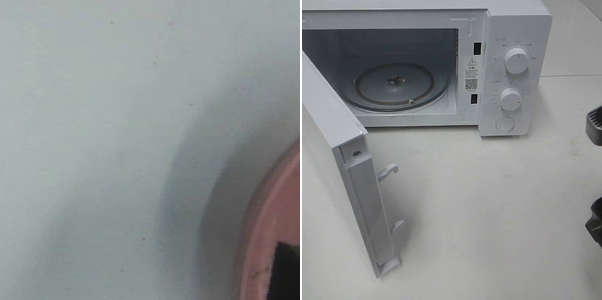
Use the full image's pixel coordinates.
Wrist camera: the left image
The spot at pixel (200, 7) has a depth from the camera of 11in.
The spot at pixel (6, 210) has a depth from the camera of 10in.
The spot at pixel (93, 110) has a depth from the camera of 10in.
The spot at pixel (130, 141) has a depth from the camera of 10in.
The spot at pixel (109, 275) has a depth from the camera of 10in.
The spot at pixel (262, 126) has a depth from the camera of 11in.
